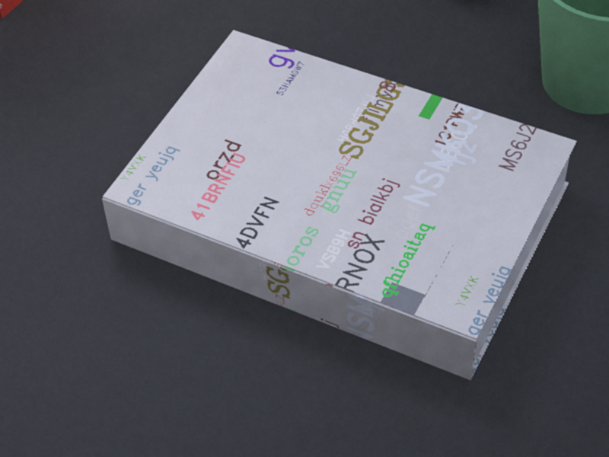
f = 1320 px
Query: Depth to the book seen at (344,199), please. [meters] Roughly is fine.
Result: Approx. 0.69m.
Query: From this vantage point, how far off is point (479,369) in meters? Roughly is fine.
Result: Approx. 0.66m.
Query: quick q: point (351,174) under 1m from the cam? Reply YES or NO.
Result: YES.
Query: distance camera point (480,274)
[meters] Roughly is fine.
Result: Approx. 0.65m.
